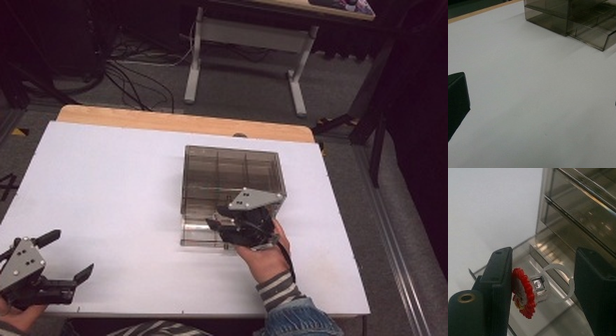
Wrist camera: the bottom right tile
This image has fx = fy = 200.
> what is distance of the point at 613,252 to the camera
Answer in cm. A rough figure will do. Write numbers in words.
Fifteen centimetres.
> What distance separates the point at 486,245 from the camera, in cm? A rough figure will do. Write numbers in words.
Twenty-three centimetres.
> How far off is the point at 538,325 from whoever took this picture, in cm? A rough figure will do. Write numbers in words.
Nineteen centimetres.
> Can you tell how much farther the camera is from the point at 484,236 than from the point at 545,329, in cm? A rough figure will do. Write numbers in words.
Five centimetres.
